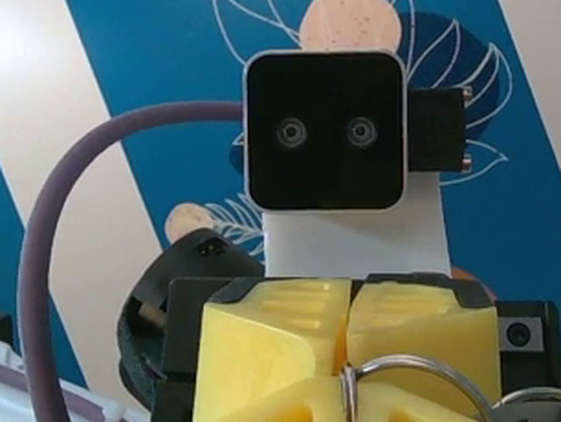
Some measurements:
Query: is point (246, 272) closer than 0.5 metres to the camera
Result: Yes.
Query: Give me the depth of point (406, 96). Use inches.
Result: Roughly 7.2 inches.
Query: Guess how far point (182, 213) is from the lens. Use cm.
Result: Roughly 75.1 centimetres.
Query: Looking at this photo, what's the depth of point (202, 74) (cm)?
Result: Roughly 73.3 centimetres.
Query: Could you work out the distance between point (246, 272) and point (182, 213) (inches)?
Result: Roughly 18.9 inches.
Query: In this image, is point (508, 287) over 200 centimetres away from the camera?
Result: No.
